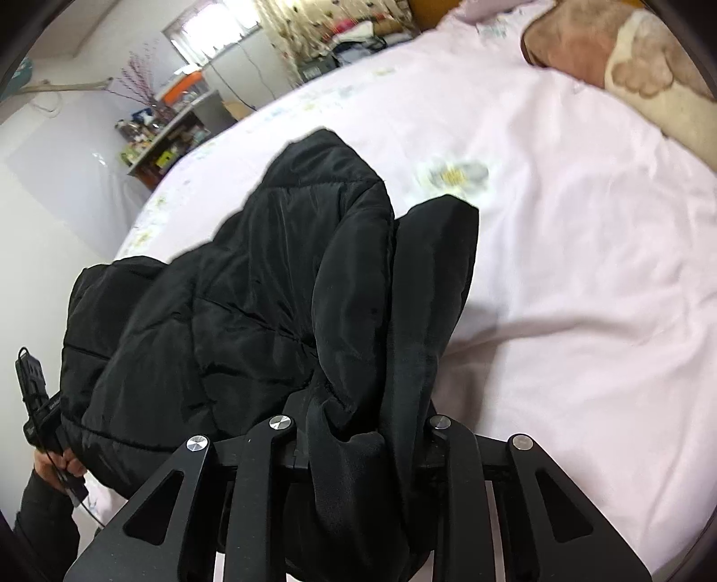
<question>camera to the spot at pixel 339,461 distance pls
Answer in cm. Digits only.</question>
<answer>6.2</answer>
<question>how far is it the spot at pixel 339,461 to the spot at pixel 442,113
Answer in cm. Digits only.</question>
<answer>45.6</answer>
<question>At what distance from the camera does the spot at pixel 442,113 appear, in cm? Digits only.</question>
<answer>34.2</answer>
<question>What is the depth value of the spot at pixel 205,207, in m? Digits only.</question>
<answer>0.524</answer>
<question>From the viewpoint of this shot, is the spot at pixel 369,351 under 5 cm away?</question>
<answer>nope</answer>
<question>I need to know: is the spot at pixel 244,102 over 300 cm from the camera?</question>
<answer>nope</answer>
